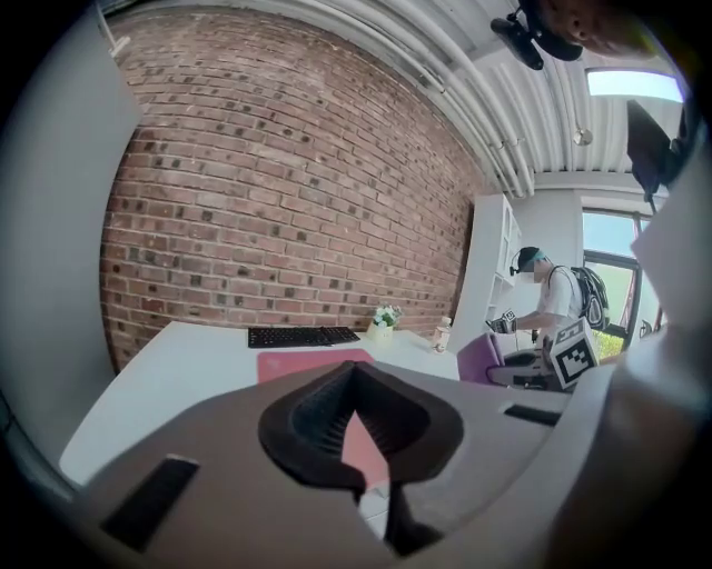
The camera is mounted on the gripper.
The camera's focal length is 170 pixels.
The distance between the lens and the black keyboard located at [303, 335] is 25 in.
Measured from the camera, the point at [496, 192] is 68 in away.
The distance from the camera to the point at [381, 342] is 30 in.
With the point at [219, 362] set to zero depth, the point at [498, 225] sits at 28 in.
Relative to the camera, the point at [230, 225] sits at a depth of 20 in.
When the point at [451, 209] and the point at [317, 347] are compared by camera distance, the farther is the point at [451, 209].
